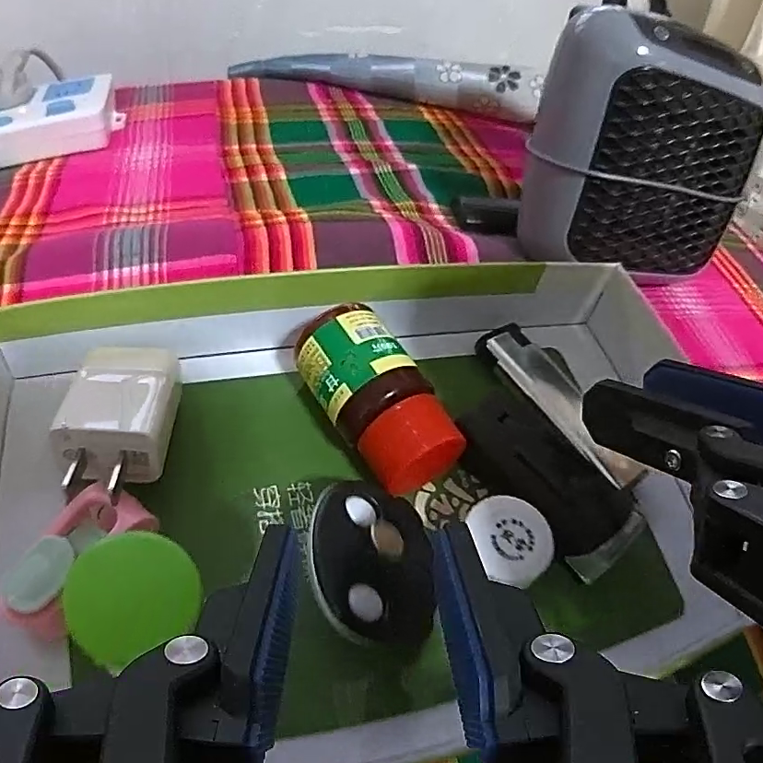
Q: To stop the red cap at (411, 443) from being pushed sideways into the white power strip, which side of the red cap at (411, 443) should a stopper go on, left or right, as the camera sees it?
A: left
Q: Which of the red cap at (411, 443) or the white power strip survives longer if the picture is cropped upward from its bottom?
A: the white power strip
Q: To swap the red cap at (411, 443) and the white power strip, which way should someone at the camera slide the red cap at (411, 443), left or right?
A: left
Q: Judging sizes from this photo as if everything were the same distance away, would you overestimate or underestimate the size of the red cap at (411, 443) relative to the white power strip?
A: overestimate
